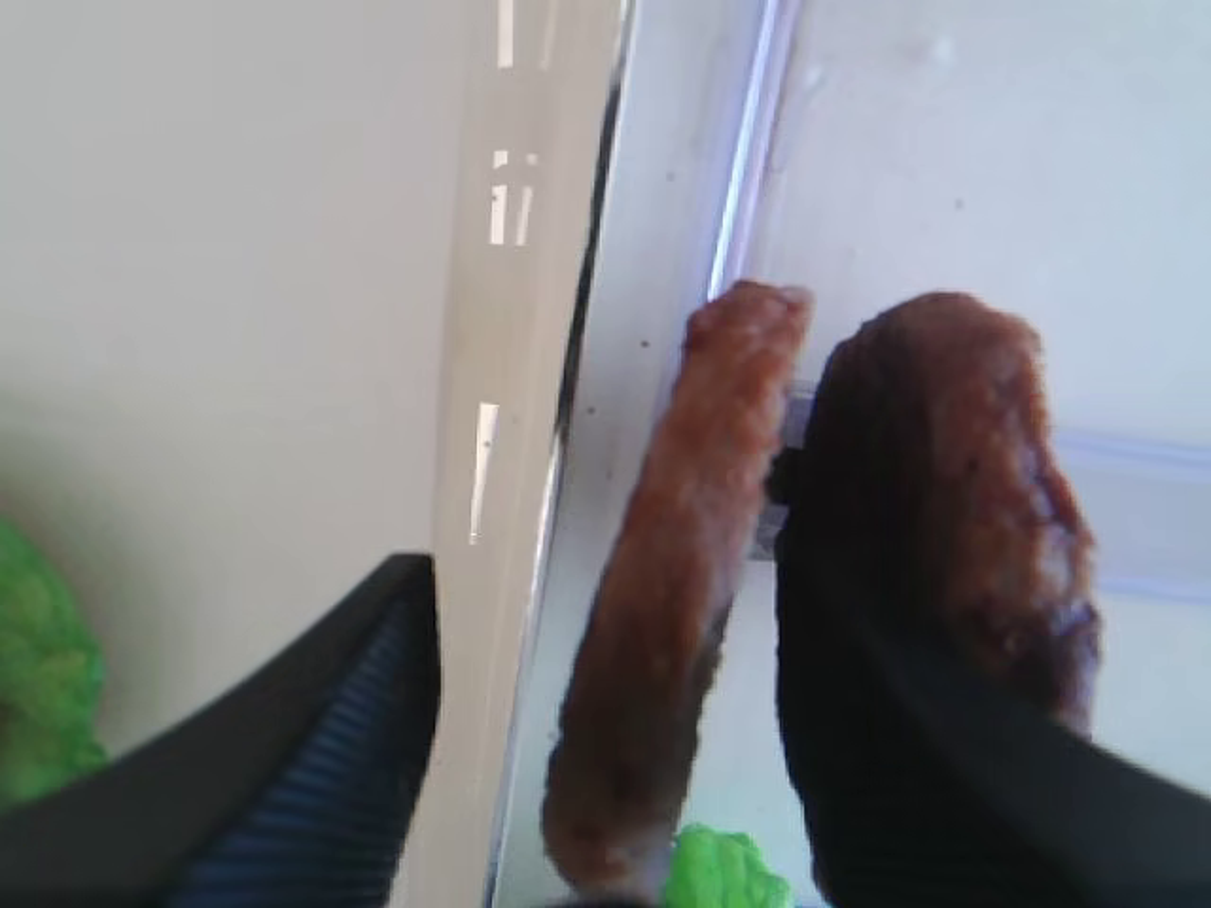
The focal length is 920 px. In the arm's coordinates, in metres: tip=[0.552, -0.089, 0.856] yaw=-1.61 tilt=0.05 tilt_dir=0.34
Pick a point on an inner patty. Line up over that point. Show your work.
Inner patty: pixel (663, 606)
Spot straight below the gripper: (607, 612)
Offset right in the image ≈ 0.005 m
Offset up in the image ≈ 0.013 m
Image right, in the arm's axes = (cos(yaw), sin(yaw)) = (cos(-1.61), sin(-1.61)) = (-0.039, -0.999)
Image up, in the arm's axes = (-sin(yaw), cos(yaw)) = (0.999, -0.039)
Move = offset right × image right + offset up × image up = 0.005 × (-0.039, -0.999) + 0.013 × (0.999, -0.039) = (0.013, -0.006) m
New position = tip + move = (0.552, -0.089) + (0.013, -0.006) = (0.565, -0.095) m
Distance to move = √(0.013² + (-0.006)²) = 0.014 m
Lined up before moving (within 0.02 m)? 0.014 < 0.02, so yes
